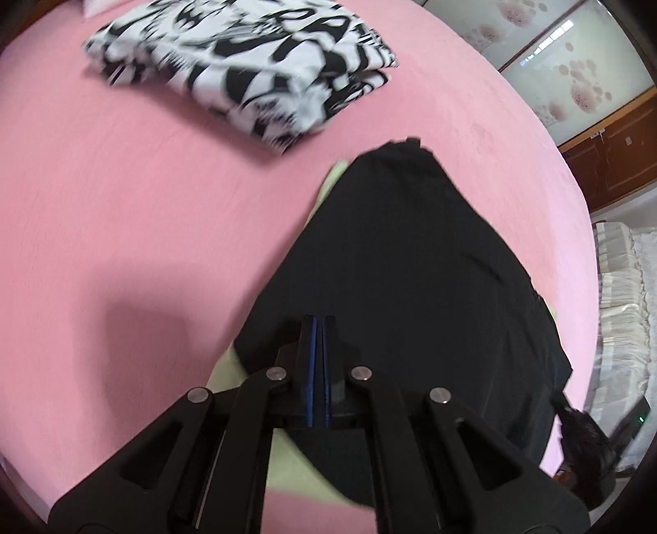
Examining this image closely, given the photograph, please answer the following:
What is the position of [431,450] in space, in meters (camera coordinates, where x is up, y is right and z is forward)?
(-0.053, 0.030, 0.051)

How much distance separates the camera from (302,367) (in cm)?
8.6

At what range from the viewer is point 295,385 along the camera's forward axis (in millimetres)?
77

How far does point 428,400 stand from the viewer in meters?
0.066

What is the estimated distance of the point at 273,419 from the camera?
67 millimetres

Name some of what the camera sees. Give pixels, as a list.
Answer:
- flowered wardrobe (575,74)
- folded black-and-white patterned garment (247,65)
- pink bed (123,206)
- black garment (411,266)
- pale green cloth (329,184)

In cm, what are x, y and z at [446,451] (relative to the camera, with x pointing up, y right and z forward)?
(-4.9, 3.2, 4.6)

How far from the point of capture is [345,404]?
0.071 meters

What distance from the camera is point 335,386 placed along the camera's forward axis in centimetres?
7.5

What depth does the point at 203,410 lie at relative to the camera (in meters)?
0.060

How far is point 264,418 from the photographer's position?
61 mm

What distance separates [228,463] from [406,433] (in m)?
0.046

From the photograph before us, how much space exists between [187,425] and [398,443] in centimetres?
5.7
